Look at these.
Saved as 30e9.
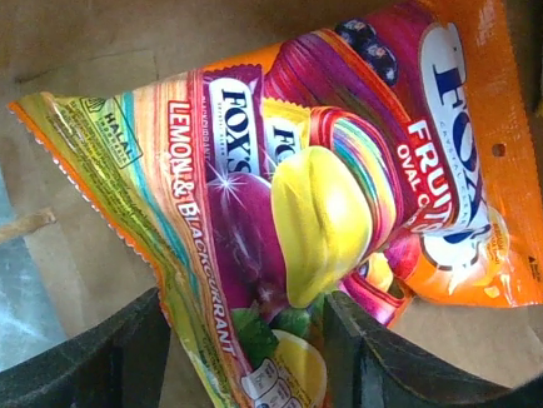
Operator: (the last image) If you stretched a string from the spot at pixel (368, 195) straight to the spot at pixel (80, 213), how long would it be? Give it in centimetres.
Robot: 8.6 centimeters.
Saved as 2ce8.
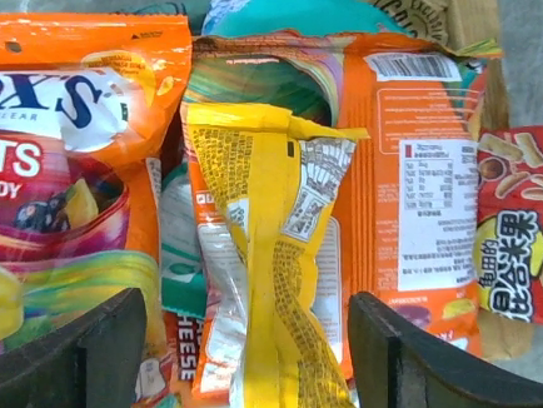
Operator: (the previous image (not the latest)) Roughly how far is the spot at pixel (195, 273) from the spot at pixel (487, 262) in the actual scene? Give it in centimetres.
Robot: 12.1 centimeters.
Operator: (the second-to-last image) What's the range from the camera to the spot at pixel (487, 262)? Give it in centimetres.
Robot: 19.1 centimeters.
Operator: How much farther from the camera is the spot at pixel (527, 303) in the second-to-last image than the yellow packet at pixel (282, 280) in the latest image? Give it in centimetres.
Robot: 3.2 centimeters.
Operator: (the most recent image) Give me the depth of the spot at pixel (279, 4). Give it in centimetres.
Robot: 21.0 centimeters.
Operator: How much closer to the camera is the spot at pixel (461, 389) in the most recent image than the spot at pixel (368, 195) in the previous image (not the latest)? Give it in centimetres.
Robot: 7.2 centimeters.
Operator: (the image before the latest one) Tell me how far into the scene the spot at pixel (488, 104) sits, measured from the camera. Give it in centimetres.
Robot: 18.3 centimeters.
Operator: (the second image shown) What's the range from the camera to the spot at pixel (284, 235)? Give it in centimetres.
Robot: 16.8 centimeters.
